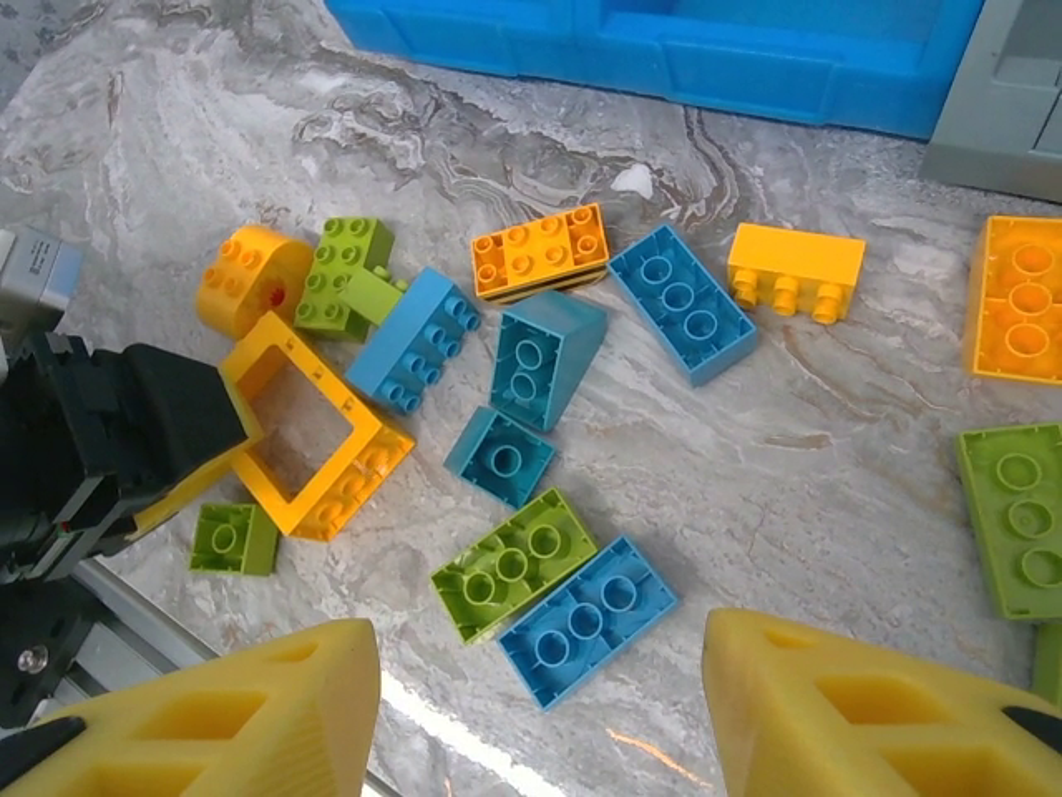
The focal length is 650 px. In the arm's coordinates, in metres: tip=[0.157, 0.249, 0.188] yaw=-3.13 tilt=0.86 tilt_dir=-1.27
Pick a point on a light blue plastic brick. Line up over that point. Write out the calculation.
Light blue plastic brick: at (614, 598)
Where the gripper would land: (683, 648)
Offset right in the image ≈ -0.022 m
Offset up in the image ≈ 0.017 m
Image right, in the arm's axes = (cos(yaw), sin(yaw)) = (cos(-3.13), sin(-3.13)) = (-1.000, -0.012)
Image up, in the arm's axes = (-sin(yaw), cos(yaw)) = (0.012, -1.000)
Move = offset right * image right + offset up * image up = -0.022 * (-1.000, -0.012) + 0.017 * (0.012, -1.000) = (0.022, -0.017) m
New position = tip + move = (0.157, 0.249) + (0.022, -0.017) = (0.179, 0.232) m
Length of the move = sqrt(0.022^2 + (-0.017)^2) = 0.028 m
Lined up before moving (within 0.02 m)? 0.028 >= 0.02, so no
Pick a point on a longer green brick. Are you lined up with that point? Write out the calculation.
Longer green brick: at (533, 552)
Where the gripper would land: (683, 648)
Offset right in the image ≈ -0.052 m
Offset up in the image ≈ 0.036 m
Image right, in the arm's axes = (cos(yaw), sin(yaw)) = (cos(-3.13), sin(-3.13)) = (-1.000, -0.012)
Image up, in the arm's axes = (-sin(yaw), cos(yaw)) = (0.012, -1.000)
Move = offset right * image right + offset up * image up = -0.052 * (-1.000, -0.012) + 0.036 * (0.012, -1.000) = (0.052, -0.035) m
New position = tip + move = (0.157, 0.249) + (0.052, -0.035) = (0.209, 0.214) m
Length of the move = sqrt(0.052^2 + (-0.035)^2) = 0.063 m
Lined up (within 0.02 m)? 0.063 >= 0.02, so no
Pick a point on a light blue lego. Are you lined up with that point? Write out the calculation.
Light blue lego: at (404, 357)
Where the gripper would land: (683, 648)
Offset right in the image ≈ -0.106 m
Offset up in the image ≈ 0.122 m
Image right, in the arm's axes = (cos(yaw), sin(yaw)) = (cos(-3.13), sin(-3.13)) = (-1.000, -0.012)
Image up, in the arm's axes = (-sin(yaw), cos(yaw)) = (0.012, -1.000)
Move = offset right * image right + offset up * image up = -0.106 * (-1.000, -0.012) + 0.122 * (0.012, -1.000) = (0.107, -0.121) m
New position = tip + move = (0.157, 0.249) + (0.107, -0.121) = (0.264, 0.128) m
Length of the move = sqrt(0.107^2 + (-0.121)^2) = 0.162 m
Lined up (within 0.02 m)? 0.162 >= 0.02, so no
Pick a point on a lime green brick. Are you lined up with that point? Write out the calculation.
Lime green brick: at (238, 535)
Where the gripper would land: (683, 648)
Offset right in the image ≈ -0.195 m
Offset up in the image ≈ 0.051 m
Image right, in the arm's axes = (cos(yaw), sin(yaw)) = (cos(-3.13), sin(-3.13)) = (-1.000, -0.012)
Image up, in the arm's axes = (-sin(yaw), cos(yaw)) = (0.012, -1.000)
Move = offset right * image right + offset up * image up = -0.195 * (-1.000, -0.012) + 0.051 * (0.012, -1.000) = (0.196, -0.049) m
New position = tip + move = (0.157, 0.249) + (0.196, -0.049) = (0.353, 0.200) m
Length of the move = sqrt(0.196^2 + (-0.049)^2) = 0.202 m
Lined up (within 0.02 m)? 0.202 >= 0.02, so no
